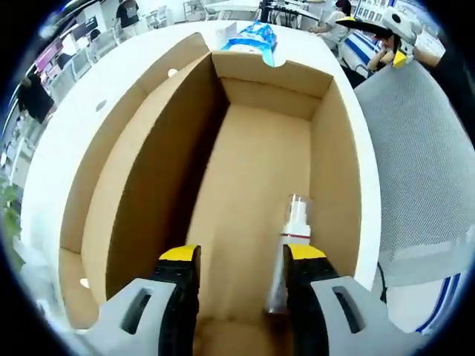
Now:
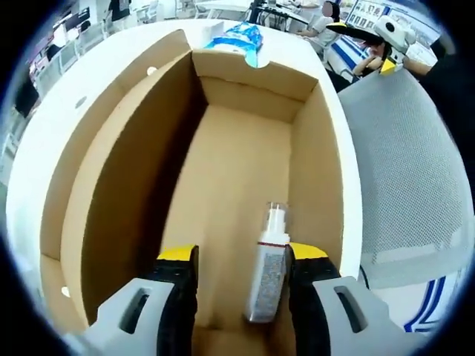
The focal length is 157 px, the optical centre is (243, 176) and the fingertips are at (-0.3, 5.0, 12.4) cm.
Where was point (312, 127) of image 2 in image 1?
[330, 123]
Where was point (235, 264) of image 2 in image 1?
[257, 256]
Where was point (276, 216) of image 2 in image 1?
[298, 208]
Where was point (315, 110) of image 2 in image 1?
[331, 106]
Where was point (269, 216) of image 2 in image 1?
[291, 208]
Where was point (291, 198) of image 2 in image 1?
[312, 191]
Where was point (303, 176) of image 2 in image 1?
[323, 170]
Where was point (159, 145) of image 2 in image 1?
[185, 144]
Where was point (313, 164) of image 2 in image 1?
[332, 158]
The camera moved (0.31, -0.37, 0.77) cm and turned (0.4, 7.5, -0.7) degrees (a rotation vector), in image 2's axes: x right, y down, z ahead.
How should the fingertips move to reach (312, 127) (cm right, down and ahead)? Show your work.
Match in image 1: (330, 123)
Lens distortion: too large to triangulate
Depth ≈ 14.7 cm
Right of the camera ≈ 7.3 cm
Down from the camera ≈ -5.1 cm
Offset = (right, down, depth) − fingertips = (7.3, -5.1, 14.7) − (-0.3, 5.0, 12.4) = (7.6, -10.1, 2.3) cm
Would the fingertips close on that exact spot? no
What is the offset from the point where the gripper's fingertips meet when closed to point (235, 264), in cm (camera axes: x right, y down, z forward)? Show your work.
Match in image 1: (257, 256)
Lens distortion: too large to triangulate
Depth ≈ 14.0 cm
Right of the camera ≈ -0.8 cm
Down from the camera ≈ 8.9 cm
Offset = (right, down, depth) − fingertips = (-0.8, 8.9, 14.0) − (-0.3, 5.0, 12.4) = (-0.5, 3.9, 1.6) cm
Would the fingertips close on that exact spot? no
